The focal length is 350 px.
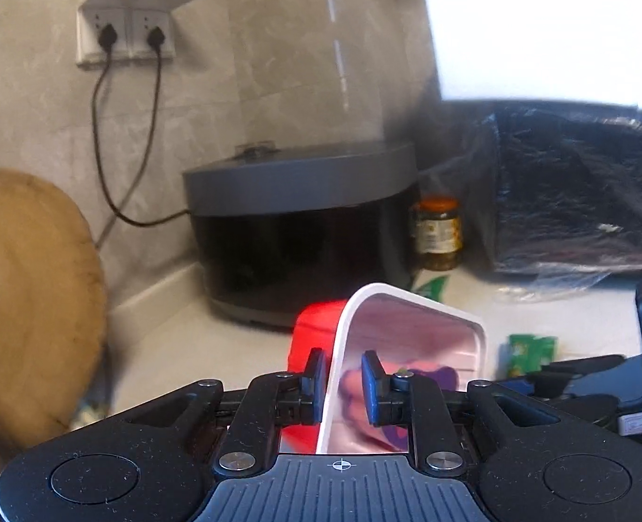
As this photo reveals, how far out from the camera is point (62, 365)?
0.285 m

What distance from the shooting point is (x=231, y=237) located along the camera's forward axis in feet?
1.398

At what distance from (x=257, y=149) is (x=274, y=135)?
0.230 m

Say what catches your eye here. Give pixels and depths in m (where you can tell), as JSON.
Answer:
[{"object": "wall sockets", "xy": [126, 35], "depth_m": 0.418}, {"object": "plastic tray", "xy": [410, 326]}, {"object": "round wooden board", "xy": [20, 302]}, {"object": "black plastic-wrapped appliance", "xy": [598, 190], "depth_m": 0.343}]

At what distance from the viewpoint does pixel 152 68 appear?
49.3 centimetres

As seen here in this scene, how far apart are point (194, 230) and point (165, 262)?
144mm

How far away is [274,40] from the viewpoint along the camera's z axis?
614mm

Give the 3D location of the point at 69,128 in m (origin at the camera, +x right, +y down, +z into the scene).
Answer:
(-0.369, -0.196, 0.384)

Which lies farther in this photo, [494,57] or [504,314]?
[504,314]

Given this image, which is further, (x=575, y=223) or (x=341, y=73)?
(x=341, y=73)

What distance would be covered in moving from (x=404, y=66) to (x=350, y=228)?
21.16 inches

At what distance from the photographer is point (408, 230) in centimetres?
43.1

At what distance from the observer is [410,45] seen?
698 millimetres

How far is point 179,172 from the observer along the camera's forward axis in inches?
23.04

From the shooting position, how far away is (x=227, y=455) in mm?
61

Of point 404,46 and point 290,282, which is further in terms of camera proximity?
point 404,46

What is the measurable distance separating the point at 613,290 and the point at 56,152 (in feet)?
2.743

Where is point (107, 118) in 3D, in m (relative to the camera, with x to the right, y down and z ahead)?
(-0.336, -0.224, 0.440)
